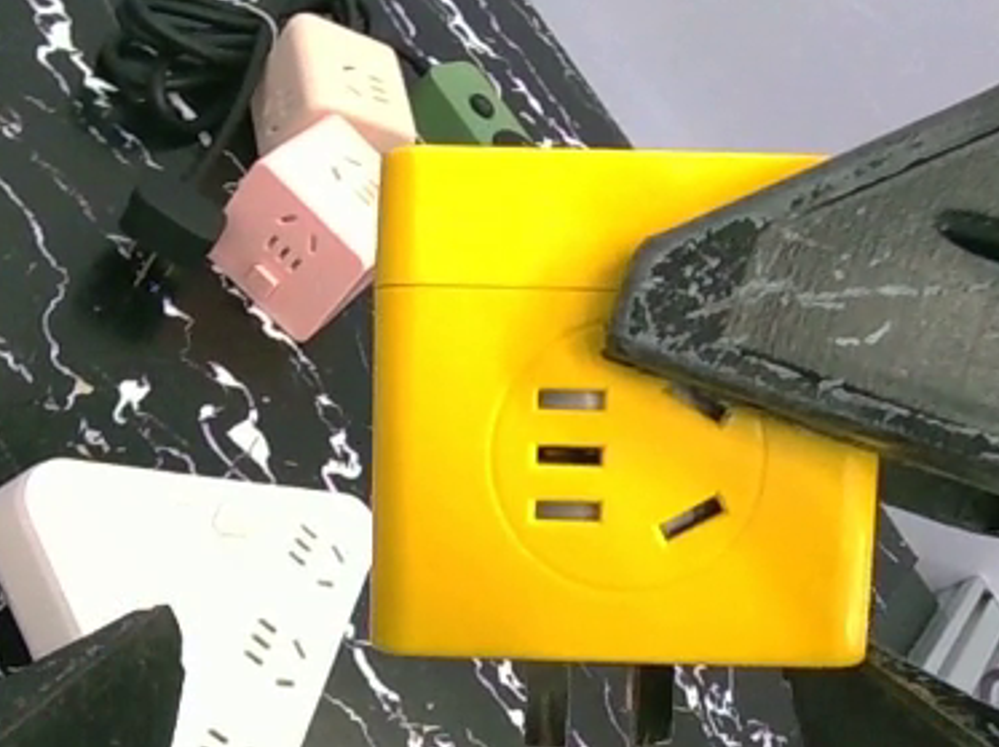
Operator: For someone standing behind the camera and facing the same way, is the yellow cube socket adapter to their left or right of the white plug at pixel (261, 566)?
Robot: Right.
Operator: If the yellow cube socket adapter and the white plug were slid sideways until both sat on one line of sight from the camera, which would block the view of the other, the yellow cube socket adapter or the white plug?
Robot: The yellow cube socket adapter.
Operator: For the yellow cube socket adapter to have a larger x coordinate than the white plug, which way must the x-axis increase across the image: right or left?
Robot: Right.
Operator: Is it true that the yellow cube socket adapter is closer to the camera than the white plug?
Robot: Yes.
